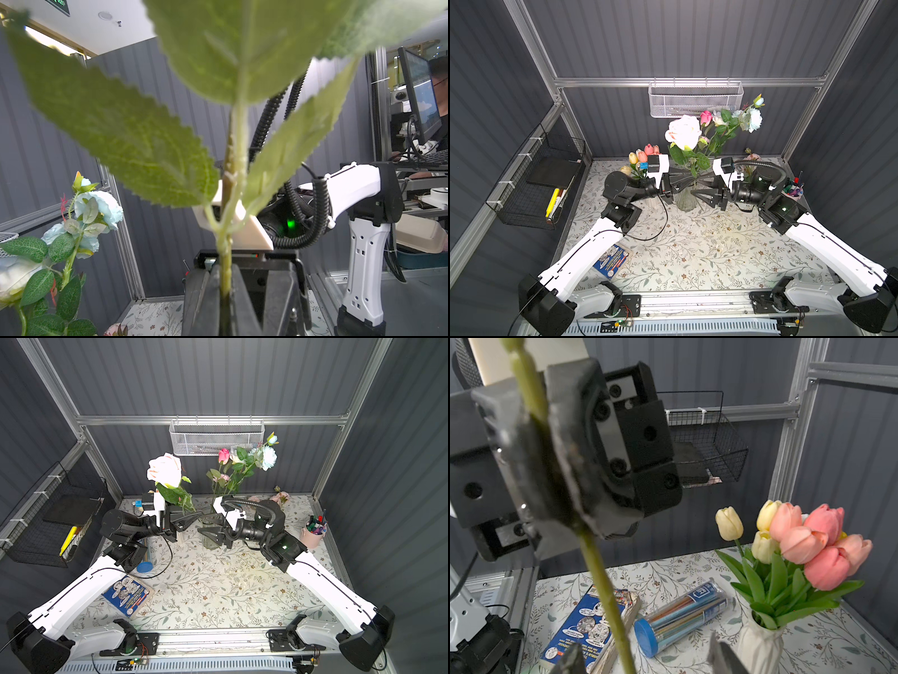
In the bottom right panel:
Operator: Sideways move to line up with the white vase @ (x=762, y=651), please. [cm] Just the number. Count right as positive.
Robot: 15.5
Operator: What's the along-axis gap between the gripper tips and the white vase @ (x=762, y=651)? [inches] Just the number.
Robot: 7.6
